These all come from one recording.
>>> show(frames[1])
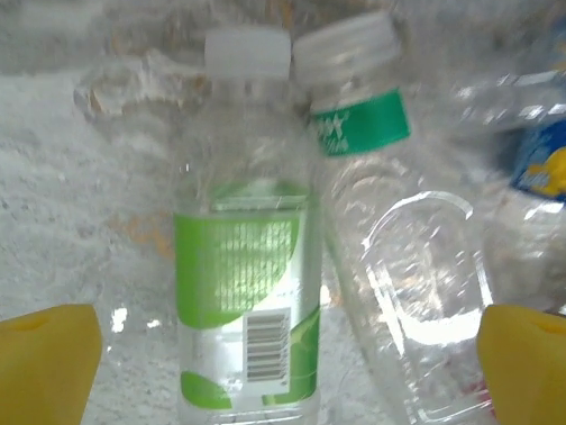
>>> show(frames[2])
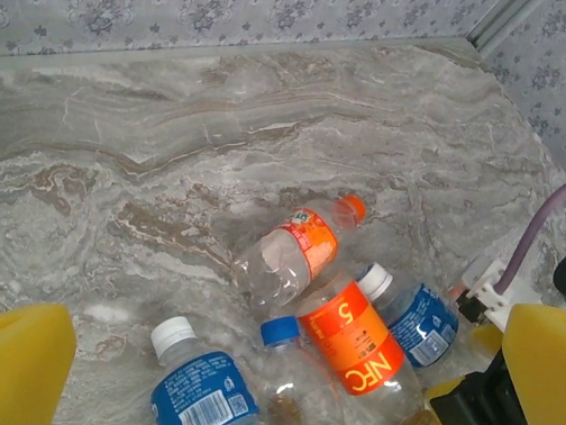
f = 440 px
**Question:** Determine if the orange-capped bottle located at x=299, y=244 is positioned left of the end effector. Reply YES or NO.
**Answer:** NO

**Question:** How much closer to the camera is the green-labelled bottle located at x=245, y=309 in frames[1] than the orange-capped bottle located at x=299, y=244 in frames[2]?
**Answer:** 0.221m

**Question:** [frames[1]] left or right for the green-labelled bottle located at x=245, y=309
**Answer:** left

